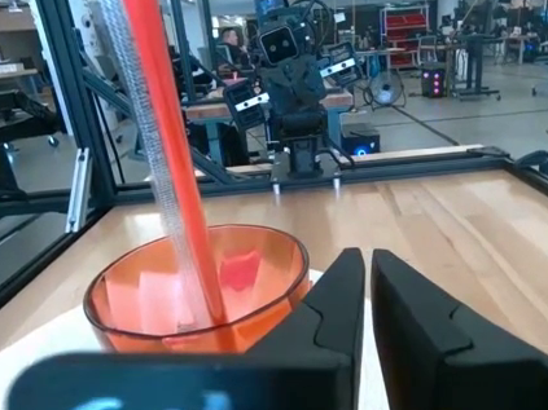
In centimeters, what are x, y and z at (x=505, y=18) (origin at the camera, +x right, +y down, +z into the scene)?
(251.0, -203.1, 423.1)

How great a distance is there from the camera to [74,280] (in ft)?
1.755

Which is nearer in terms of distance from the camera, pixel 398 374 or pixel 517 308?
pixel 398 374

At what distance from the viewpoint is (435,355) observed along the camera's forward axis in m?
0.060

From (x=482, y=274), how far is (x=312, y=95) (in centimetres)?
31.8

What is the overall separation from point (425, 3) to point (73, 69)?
14.548 feet

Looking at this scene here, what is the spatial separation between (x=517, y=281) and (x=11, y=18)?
436.4 centimetres

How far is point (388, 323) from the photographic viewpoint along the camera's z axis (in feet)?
0.279

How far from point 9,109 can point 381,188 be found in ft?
2.126

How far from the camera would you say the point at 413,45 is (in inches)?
171.59

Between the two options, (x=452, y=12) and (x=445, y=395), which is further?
(x=452, y=12)

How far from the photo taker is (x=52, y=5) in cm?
68.6

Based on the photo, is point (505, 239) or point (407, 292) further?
point (505, 239)

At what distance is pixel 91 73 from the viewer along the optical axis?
0.726 metres

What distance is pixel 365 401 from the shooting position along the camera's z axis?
0.293 meters

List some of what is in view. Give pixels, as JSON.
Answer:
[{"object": "red straw", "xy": [182, 162]}, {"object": "red faceted cup", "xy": [200, 283]}]

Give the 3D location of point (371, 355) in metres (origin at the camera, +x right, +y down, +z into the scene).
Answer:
(0.081, 0.124, 0.339)

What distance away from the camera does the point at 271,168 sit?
32.67 inches
